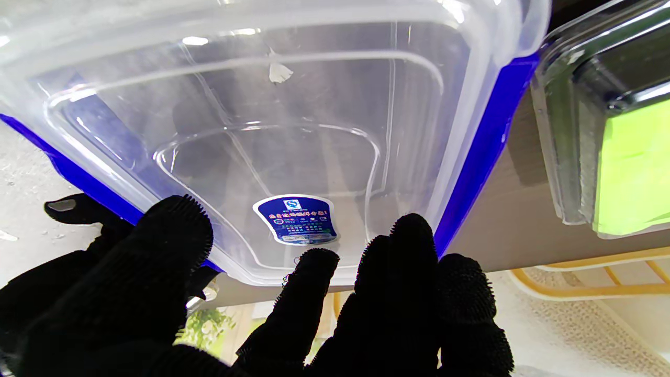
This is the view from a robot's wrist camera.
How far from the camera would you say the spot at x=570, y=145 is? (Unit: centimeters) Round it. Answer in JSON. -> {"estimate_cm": 13}
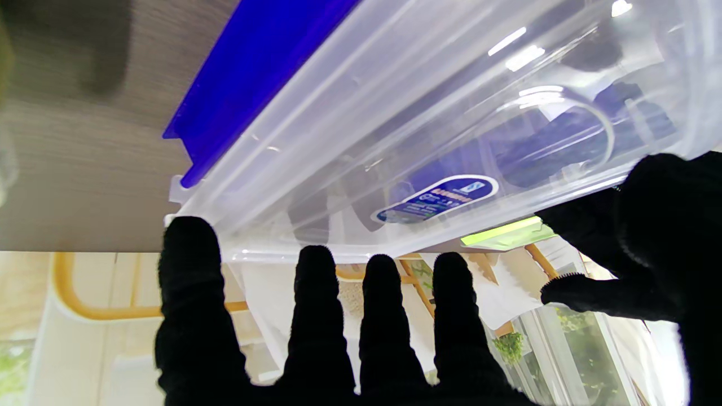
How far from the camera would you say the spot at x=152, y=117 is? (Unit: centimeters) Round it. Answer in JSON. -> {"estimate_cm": 15}
